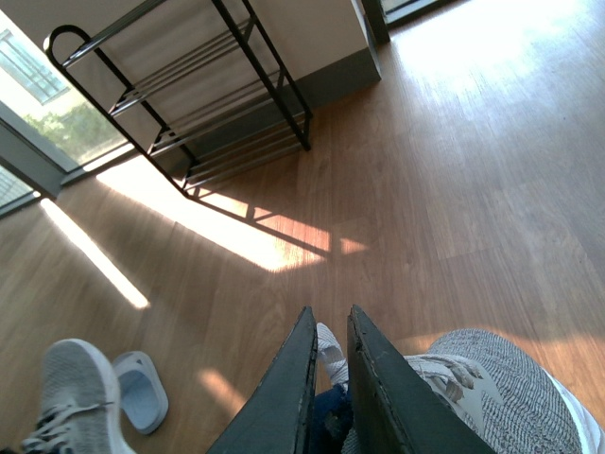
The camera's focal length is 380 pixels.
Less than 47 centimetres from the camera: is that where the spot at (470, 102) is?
No.

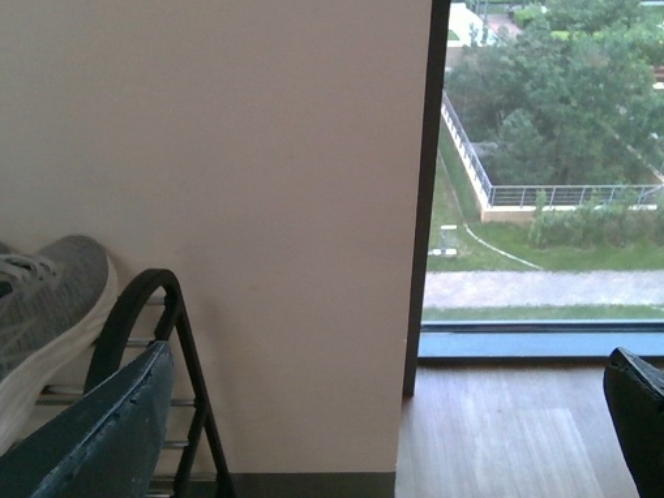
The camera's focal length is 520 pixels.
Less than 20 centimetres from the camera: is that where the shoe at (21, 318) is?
No.

